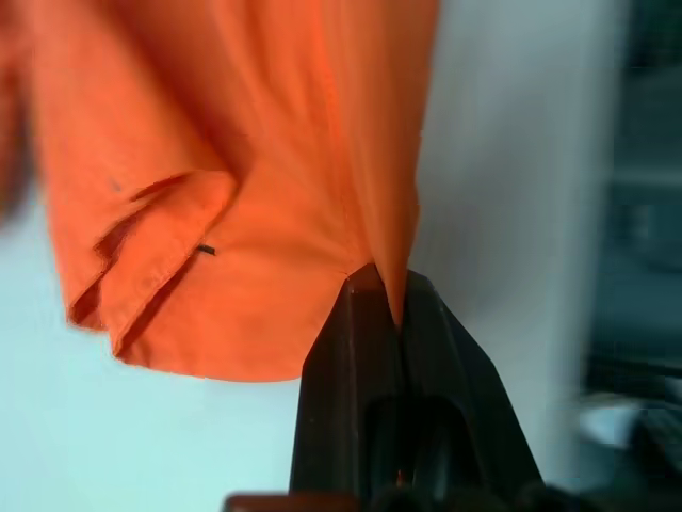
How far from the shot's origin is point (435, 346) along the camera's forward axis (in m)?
0.065

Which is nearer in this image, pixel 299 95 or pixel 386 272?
pixel 386 272

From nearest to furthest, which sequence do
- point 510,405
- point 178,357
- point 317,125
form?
point 510,405 → point 317,125 → point 178,357

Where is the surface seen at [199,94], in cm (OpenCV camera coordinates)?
(-4.4, -5.1, 13.0)

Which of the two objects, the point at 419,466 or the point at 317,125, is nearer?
the point at 419,466

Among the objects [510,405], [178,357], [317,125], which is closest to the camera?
[510,405]

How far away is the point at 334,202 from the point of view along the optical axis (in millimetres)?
103

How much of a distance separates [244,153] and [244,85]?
0.019 m

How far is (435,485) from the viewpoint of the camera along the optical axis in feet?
0.200

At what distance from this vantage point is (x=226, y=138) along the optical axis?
0.419 feet

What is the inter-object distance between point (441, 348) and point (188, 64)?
0.117m

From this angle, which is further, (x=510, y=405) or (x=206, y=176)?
(x=206, y=176)

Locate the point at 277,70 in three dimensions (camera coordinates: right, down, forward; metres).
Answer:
(-0.017, -0.051, 0.114)

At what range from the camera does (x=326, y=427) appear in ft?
0.189

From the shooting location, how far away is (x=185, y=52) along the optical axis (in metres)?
0.129

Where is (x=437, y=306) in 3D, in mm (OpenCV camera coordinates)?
(17, 9, 73)

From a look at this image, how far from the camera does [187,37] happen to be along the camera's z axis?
0.127 meters

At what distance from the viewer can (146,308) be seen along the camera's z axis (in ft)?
0.486

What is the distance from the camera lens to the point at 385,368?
6.3cm

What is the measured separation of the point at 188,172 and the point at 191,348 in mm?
61

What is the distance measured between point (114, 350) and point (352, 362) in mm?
126

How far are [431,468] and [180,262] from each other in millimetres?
102
